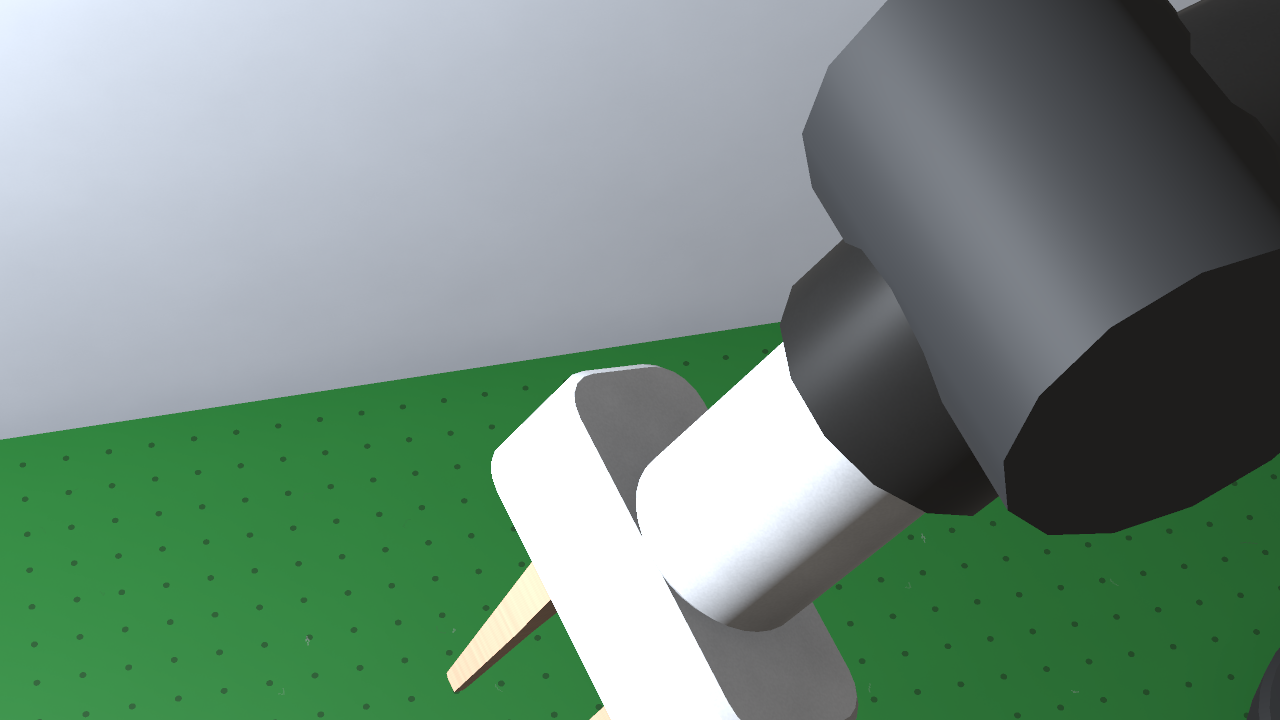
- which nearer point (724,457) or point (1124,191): point (1124,191)
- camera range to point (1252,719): 1074 mm
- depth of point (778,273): 1203 mm
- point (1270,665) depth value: 1076 mm
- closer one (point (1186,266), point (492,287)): point (1186,266)
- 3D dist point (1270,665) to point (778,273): 312 mm
